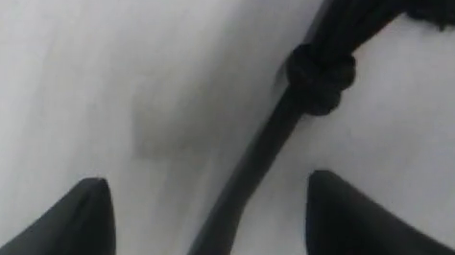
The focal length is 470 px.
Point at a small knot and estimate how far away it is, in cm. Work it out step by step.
Position in the image: (319, 85)
Endpoints: (287, 74), (346, 89)
Size in pixels = √((346 − 287)² + (89 − 74)²) = 61 px
Actual size ≈ 1.6 cm
Distance from the camera = focal length × actual size / size in pixels = 470 × 1.6 / 61 = 12.3 cm
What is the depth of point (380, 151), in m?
0.14
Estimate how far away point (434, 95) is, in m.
0.13
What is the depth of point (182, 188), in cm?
15.0
